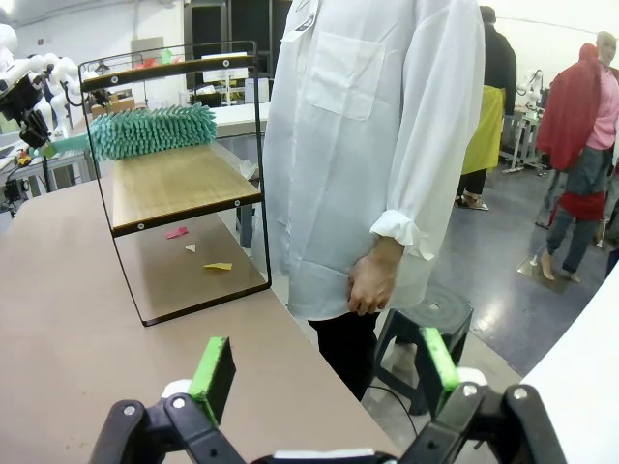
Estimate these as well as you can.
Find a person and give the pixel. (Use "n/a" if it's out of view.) (368, 145)
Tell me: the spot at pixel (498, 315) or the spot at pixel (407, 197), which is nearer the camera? The spot at pixel (407, 197).
